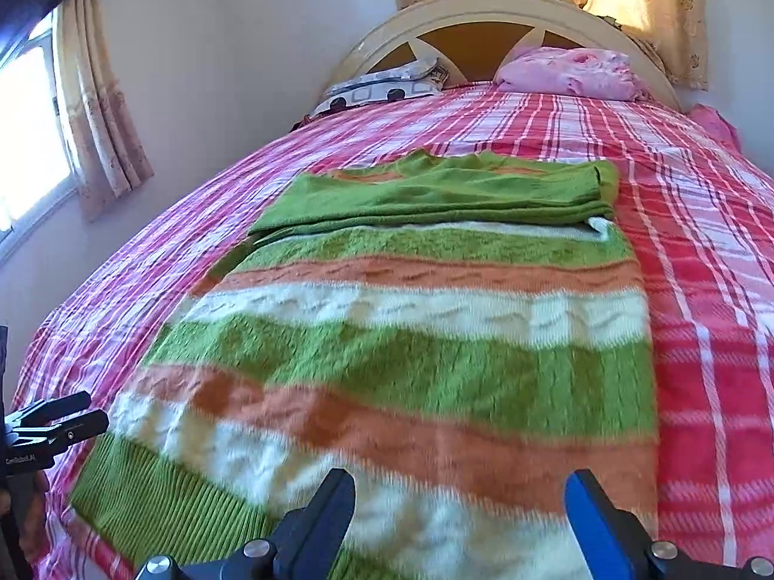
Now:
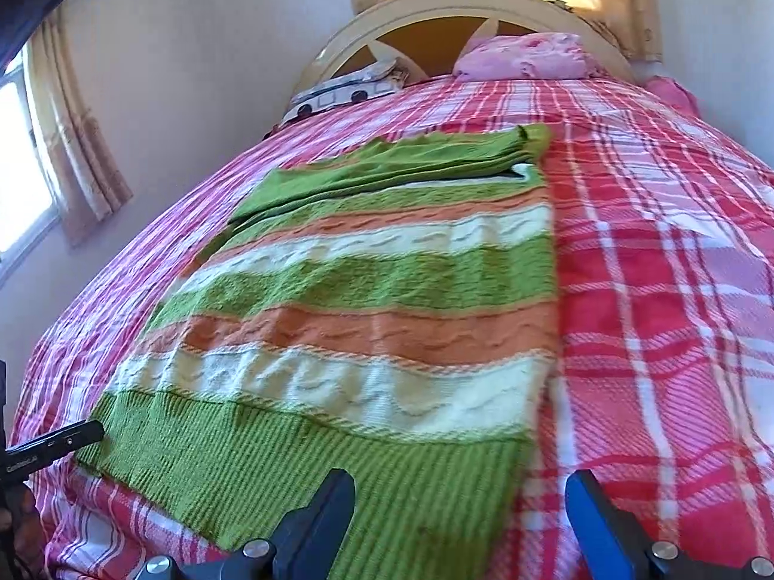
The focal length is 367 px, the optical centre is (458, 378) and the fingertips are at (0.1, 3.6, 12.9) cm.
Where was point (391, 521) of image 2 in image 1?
out of view
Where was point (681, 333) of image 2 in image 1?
[770, 484]
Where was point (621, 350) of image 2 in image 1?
[714, 505]
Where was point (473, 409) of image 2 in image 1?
[562, 576]
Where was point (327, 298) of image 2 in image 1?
[374, 386]
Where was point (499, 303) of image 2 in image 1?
[592, 433]
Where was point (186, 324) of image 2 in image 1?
[195, 373]
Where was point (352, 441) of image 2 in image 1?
out of view
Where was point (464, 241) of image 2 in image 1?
[546, 330]
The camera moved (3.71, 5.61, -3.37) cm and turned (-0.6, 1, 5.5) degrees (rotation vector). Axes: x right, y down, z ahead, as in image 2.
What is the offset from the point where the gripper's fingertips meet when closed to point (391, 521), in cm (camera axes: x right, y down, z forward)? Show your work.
Match in image 1: out of view, so can't triangulate
Estimated depth ≈ 12.6 cm
Right of the camera ≈ -2.5 cm
Down from the camera ≈ 5.3 cm
From the fingertips = (right, down, depth) − fingertips = (-2.5, 5.3, 12.6) − (0.1, 3.6, 12.9) = (-2.6, 1.7, -0.3) cm
Between the fingers? maybe
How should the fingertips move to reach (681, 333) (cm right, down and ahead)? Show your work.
Match in image 1: (770, 484)
Lens distortion: too large to triangulate
Estimated depth ≈ 15.9 cm
Right of the camera ≈ 11.2 cm
Down from the camera ≈ -2.2 cm
From the fingertips = (right, down, depth) − fingertips = (11.2, -2.2, 15.9) − (0.1, 3.6, 12.9) = (11.1, -5.8, 3.0) cm
Between the fingers? no
